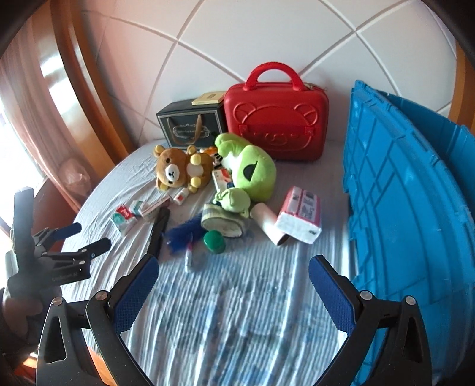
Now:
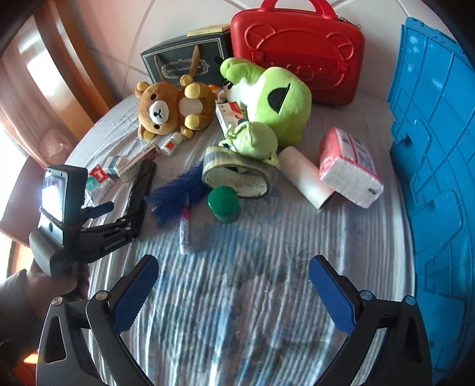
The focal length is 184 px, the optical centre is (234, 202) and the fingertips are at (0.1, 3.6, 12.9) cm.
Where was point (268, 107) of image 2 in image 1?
[243, 177]
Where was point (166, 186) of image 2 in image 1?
[177, 227]
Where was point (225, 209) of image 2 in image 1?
[214, 244]
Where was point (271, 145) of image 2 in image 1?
[244, 204]
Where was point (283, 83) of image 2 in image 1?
[253, 161]
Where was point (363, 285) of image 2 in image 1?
[310, 298]
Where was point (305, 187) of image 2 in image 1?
[267, 231]
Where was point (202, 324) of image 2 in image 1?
[196, 317]
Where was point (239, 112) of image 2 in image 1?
[228, 177]
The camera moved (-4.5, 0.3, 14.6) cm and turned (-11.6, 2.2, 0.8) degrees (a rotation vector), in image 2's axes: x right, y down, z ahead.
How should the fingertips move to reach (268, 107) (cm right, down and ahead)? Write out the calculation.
Match in image 1: (243, 177)
Lens distortion: too large to triangulate
Estimated depth ~ 23.5 cm
Right of the camera ~ 4.9 cm
Down from the camera ~ -13.6 cm
From the fingertips = (right, down, depth) - fingertips = (4.9, -13.6, 23.5) - (0.1, 3.6, 12.9) = (4.8, -17.2, 10.6) cm
Between the fingers? no
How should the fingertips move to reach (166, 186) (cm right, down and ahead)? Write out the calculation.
Match in image 1: (177, 227)
Lens distortion: small
Without the rotation = (177, 227) rotated by (11.6, -2.2, -0.8) degrees = (170, 190)
Parallax in x = 170 - 166 = 4 px, too small to triangulate
Estimated depth ~ 28.7 cm
Right of the camera ~ -11.2 cm
Down from the camera ~ -2.7 cm
From the fingertips = (right, down, depth) - fingertips = (-11.2, -2.7, 28.7) - (0.1, 3.6, 12.9) = (-11.3, -6.3, 15.8) cm
Between the fingers? no
